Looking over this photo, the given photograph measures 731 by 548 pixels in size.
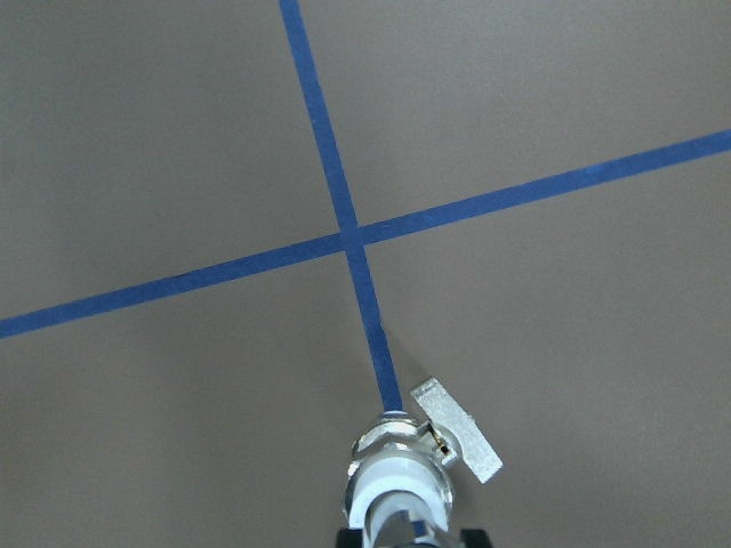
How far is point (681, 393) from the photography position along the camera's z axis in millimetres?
261

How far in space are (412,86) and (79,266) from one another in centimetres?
20.6

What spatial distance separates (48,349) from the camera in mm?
292

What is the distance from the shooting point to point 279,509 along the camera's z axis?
27.8 centimetres

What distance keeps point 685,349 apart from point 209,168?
26.3 centimetres

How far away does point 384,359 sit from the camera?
275 millimetres

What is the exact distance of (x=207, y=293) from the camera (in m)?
0.284

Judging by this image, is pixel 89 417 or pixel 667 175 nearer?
pixel 667 175

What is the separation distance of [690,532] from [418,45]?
0.283 meters

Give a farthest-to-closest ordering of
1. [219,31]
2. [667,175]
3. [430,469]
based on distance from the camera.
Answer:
[219,31] → [667,175] → [430,469]

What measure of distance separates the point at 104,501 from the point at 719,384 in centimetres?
32.7

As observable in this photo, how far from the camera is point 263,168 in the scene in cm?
28.3

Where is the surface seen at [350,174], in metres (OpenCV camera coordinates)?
(-0.008, -0.052, 0.278)

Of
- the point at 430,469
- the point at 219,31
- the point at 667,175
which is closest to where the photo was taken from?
the point at 430,469

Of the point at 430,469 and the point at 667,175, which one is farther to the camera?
the point at 667,175

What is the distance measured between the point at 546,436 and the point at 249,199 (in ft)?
0.648

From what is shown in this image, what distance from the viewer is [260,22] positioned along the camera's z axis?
28.4 centimetres

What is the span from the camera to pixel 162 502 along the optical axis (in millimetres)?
284

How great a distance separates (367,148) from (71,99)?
0.169 meters

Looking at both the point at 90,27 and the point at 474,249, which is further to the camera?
the point at 90,27

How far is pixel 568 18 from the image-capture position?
10.62 inches

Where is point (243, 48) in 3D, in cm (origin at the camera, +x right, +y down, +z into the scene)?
(-6.6, -12.1, 28.5)

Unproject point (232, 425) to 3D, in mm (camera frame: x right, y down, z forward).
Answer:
(-71, 82, 281)
